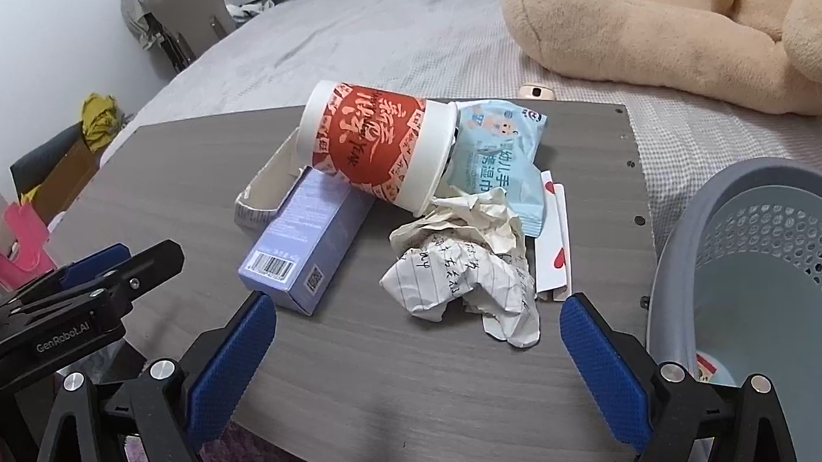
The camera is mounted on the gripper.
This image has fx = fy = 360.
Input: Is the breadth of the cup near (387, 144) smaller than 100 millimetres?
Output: yes
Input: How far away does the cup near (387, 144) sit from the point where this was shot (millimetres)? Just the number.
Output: 186
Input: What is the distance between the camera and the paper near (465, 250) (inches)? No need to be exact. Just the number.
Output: 7
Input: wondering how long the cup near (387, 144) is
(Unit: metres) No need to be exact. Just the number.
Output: 0.08
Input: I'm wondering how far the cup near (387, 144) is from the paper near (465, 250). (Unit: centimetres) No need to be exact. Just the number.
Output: 7
